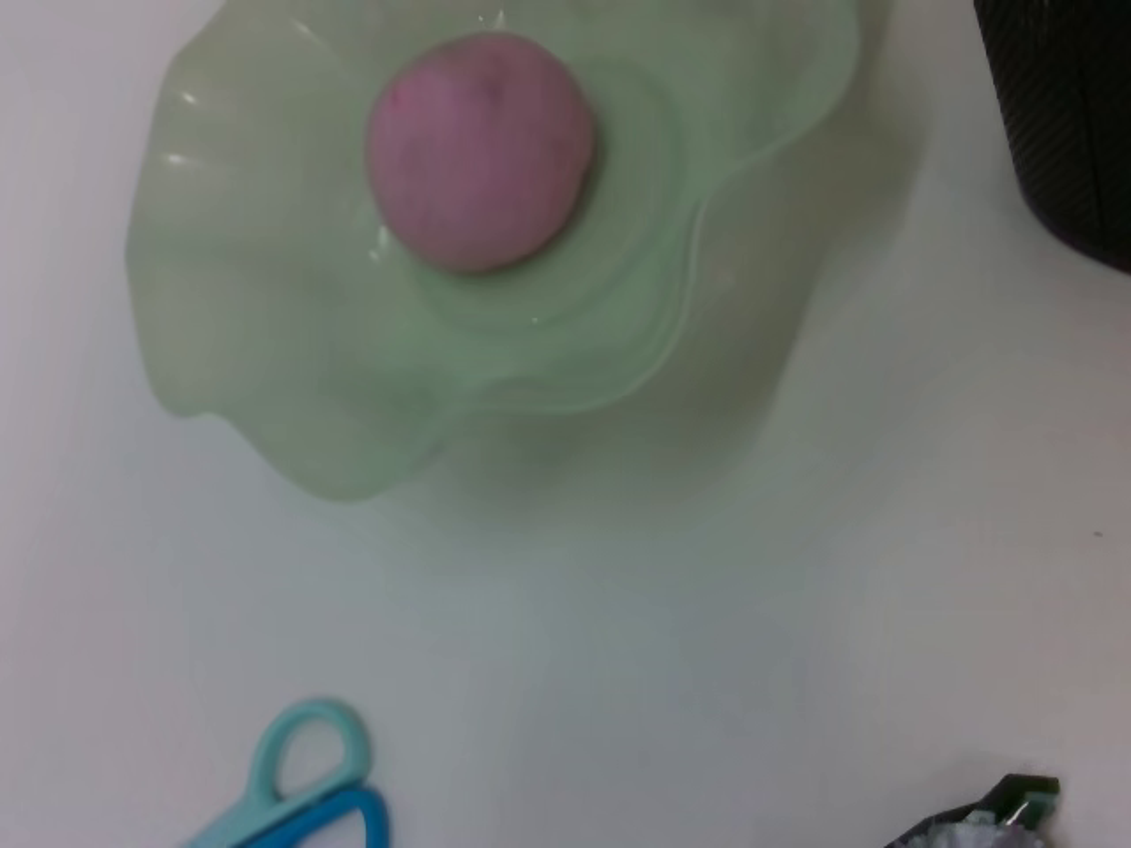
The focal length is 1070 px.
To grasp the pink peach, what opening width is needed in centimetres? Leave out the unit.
6.4
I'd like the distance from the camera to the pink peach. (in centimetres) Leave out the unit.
27.5
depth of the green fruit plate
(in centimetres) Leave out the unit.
29.8
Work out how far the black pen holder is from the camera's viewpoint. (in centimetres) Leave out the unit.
19.3
